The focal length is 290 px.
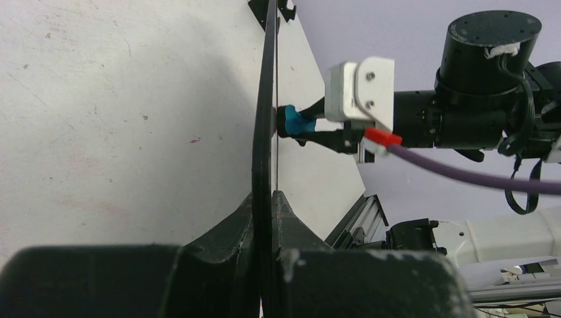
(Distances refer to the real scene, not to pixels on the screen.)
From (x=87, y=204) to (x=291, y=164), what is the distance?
0.303 m

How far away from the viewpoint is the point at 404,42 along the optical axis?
0.673m

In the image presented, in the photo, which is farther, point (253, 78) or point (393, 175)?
point (393, 175)

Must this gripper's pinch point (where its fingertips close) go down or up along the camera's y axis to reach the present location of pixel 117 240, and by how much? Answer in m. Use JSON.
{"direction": "down", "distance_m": 0.039}

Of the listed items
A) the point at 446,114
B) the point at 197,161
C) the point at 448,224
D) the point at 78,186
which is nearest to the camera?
the point at 78,186

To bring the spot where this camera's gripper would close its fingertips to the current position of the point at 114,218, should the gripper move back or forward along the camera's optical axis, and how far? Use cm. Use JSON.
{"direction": "forward", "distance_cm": 5.6}

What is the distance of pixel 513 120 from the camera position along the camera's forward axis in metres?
0.242

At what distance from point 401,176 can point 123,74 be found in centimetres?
68.7

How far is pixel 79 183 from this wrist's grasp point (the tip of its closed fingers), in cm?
13.8

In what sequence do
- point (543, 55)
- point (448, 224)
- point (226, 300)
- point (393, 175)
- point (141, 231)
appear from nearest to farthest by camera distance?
point (226, 300) → point (141, 231) → point (448, 224) → point (543, 55) → point (393, 175)

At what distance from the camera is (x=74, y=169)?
0.634 feet

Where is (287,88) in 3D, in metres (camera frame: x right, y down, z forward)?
(0.016, -0.139, 0.538)

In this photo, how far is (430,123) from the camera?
0.258 metres

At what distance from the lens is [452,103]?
0.247 metres

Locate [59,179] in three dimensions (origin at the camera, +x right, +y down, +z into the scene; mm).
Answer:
(-143, 11, 184)

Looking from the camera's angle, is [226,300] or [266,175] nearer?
[226,300]

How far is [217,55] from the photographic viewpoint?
1.250ft

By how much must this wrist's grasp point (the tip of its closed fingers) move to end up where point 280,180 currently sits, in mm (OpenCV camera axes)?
(8, 9, 261)

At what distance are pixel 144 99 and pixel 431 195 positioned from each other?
704 millimetres

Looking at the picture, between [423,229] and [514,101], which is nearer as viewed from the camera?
[514,101]

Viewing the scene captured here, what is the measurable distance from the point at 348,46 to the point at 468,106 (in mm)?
550

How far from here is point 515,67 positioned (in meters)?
0.211

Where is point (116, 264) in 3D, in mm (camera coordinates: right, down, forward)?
(-19, 12, 33)

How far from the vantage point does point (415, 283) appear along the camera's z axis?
0.031m

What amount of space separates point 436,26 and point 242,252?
29.46 inches

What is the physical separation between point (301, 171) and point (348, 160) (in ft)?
0.910

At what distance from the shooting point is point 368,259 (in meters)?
0.033
